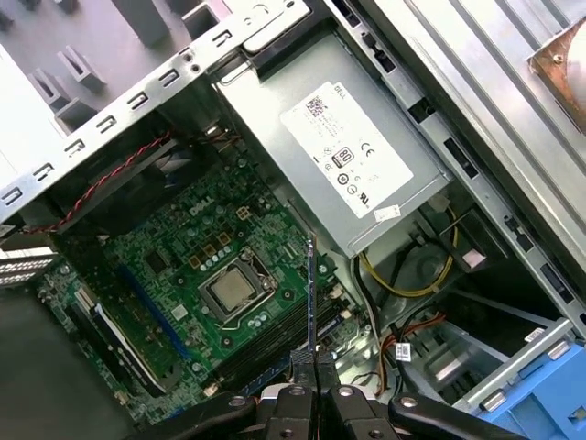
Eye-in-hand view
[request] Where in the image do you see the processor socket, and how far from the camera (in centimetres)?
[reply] x=237, y=288, 35.1 centimetres
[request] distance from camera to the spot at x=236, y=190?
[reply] 36.0 centimetres
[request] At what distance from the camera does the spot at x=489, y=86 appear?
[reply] 38.6 centimetres
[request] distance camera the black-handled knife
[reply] not in this picture
